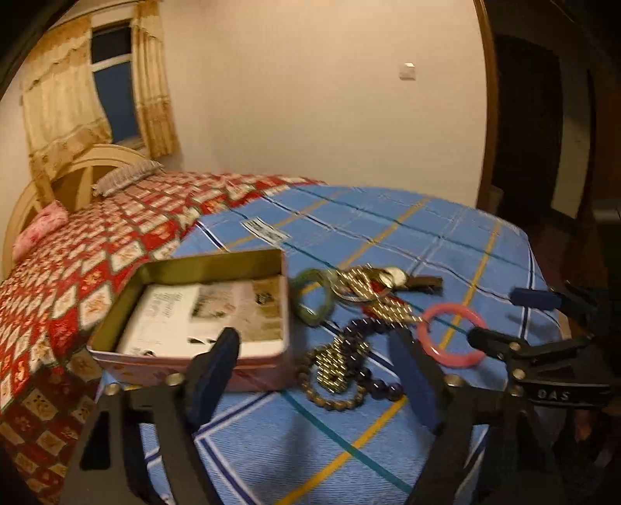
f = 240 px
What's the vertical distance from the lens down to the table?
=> ~0.178 m
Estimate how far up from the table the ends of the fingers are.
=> ~0.073 m
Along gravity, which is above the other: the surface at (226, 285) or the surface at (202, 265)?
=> the surface at (202, 265)
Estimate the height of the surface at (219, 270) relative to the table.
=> ~0.019 m
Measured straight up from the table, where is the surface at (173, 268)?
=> ~0.035 m
